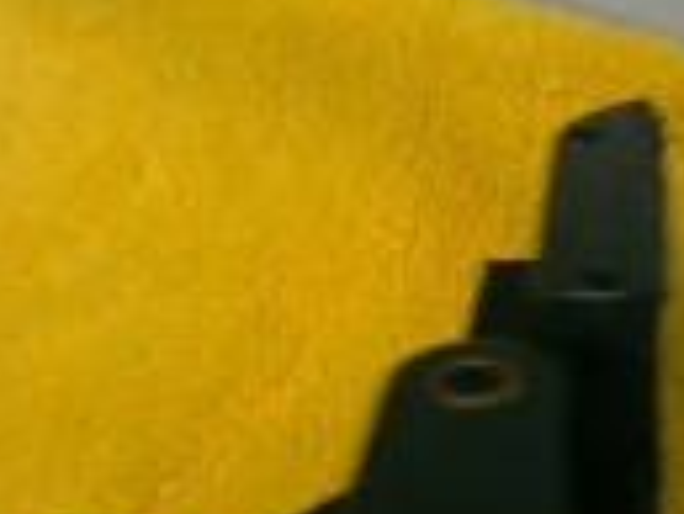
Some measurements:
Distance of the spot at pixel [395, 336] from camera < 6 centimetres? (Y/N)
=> N
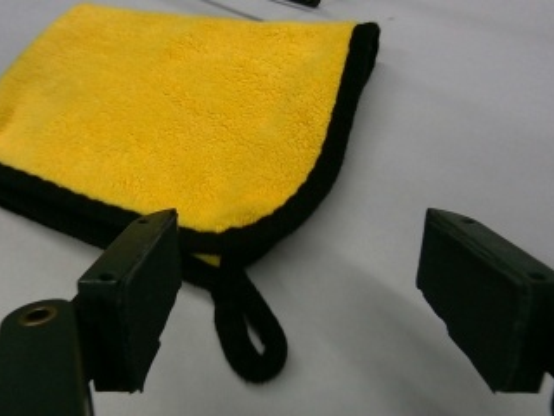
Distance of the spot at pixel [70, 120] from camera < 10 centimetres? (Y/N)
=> N
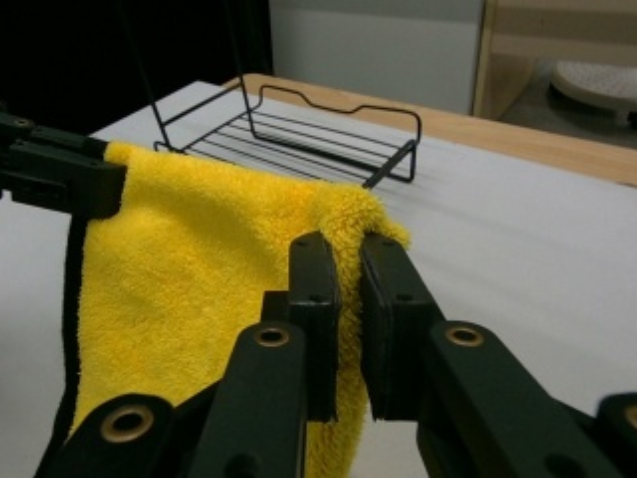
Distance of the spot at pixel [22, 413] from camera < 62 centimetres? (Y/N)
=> Y
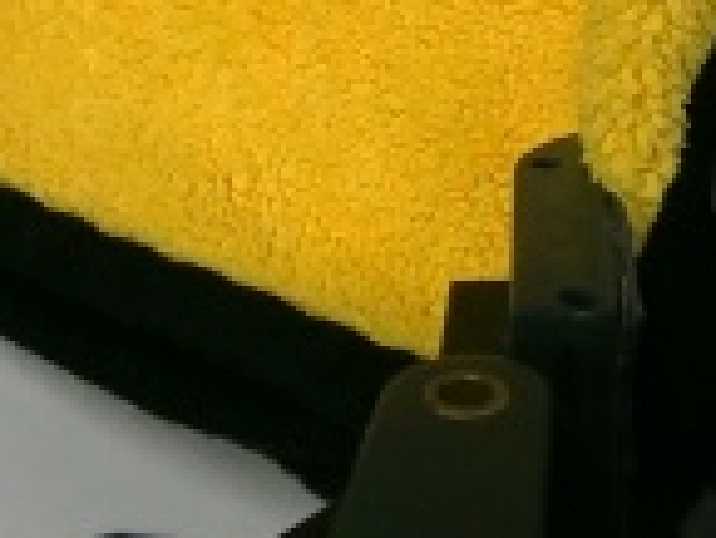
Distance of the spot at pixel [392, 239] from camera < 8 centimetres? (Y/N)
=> N
